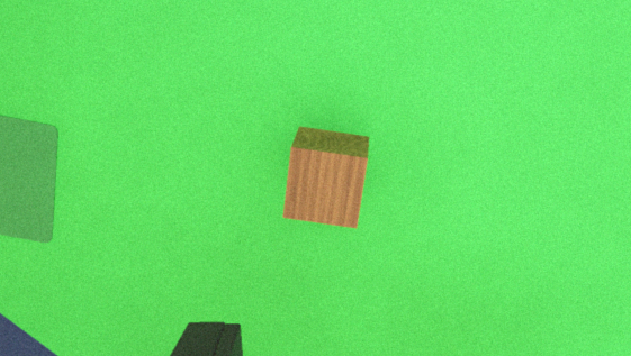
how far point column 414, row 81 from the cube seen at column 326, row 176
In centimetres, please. The distance is about 5.4 cm.
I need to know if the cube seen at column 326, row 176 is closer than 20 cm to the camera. no
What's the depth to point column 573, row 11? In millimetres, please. Somewhere near 287 mm.
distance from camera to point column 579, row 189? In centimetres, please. Around 31.1 cm.
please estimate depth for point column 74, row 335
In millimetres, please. It's roughly 355 mm from the lens.
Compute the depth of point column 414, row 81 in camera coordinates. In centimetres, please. Close to 30.2 cm.
